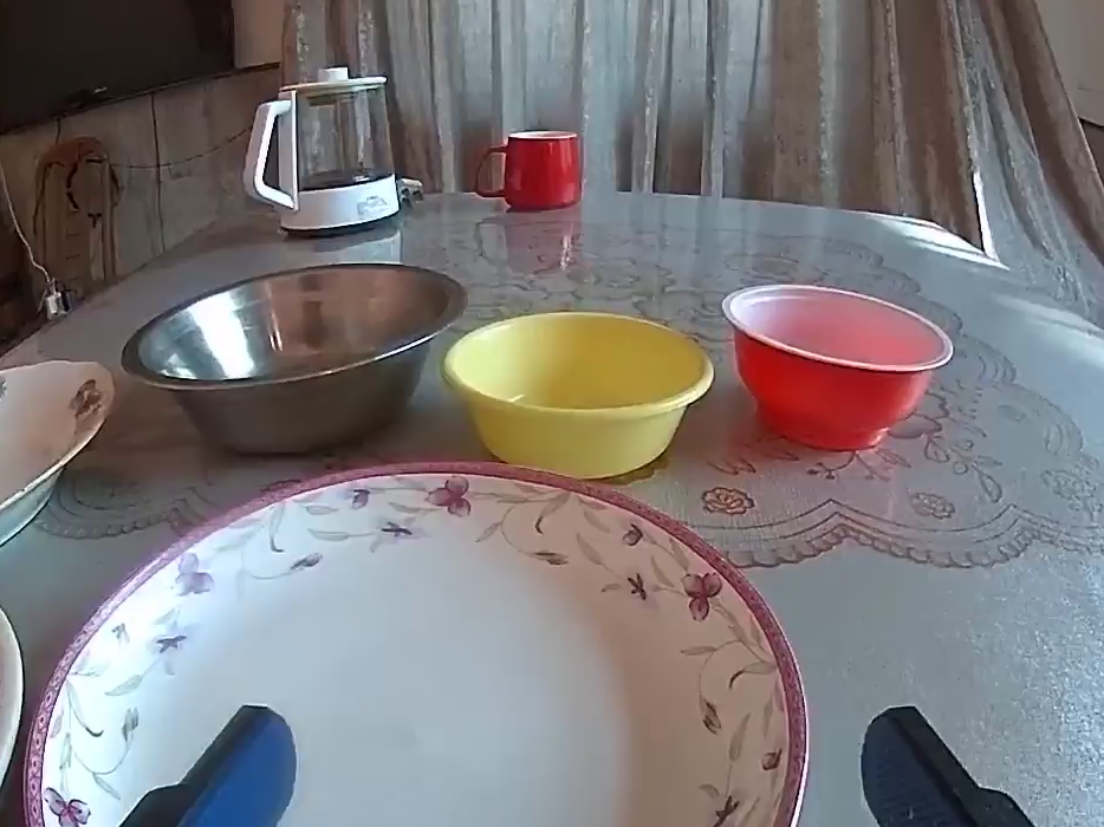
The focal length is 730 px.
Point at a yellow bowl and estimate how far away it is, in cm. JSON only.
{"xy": [577, 385], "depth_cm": 35.8}
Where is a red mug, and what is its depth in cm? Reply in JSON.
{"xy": [536, 169], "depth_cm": 74.7}
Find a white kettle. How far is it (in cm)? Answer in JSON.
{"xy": [329, 167], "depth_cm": 67.2}
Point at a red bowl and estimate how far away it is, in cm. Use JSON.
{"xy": [837, 362], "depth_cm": 28.8}
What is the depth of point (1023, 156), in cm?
150.7
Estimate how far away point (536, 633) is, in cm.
22.1
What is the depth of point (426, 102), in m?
1.721
